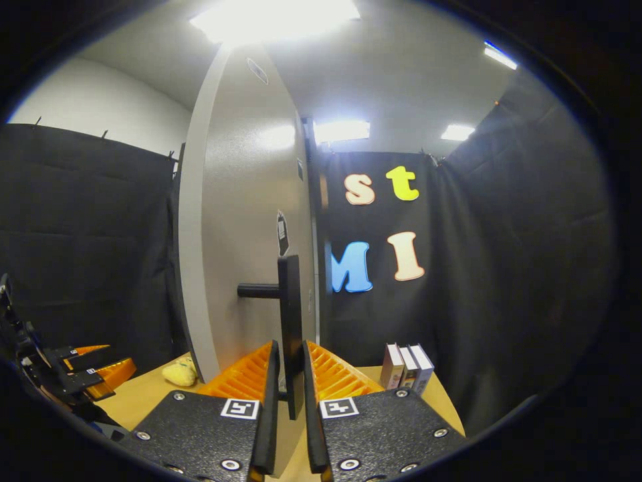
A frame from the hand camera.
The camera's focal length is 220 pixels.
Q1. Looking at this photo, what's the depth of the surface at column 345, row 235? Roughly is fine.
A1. 95 cm

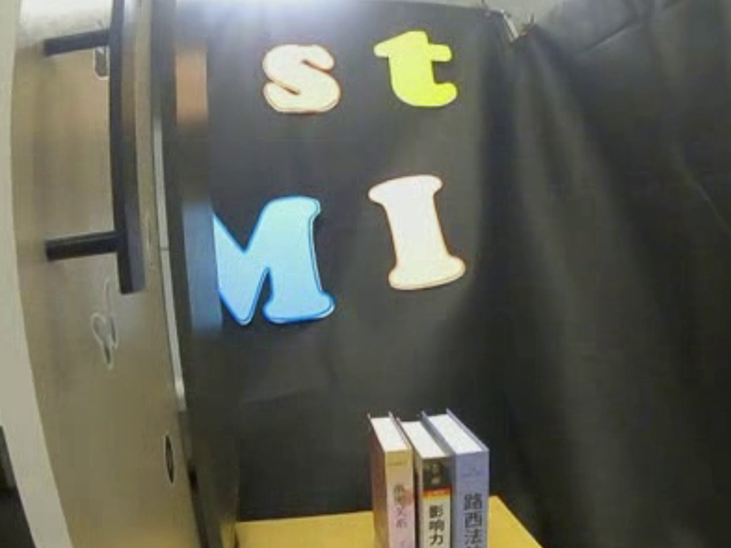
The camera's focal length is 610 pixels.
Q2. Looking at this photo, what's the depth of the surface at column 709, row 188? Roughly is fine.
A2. 82 cm

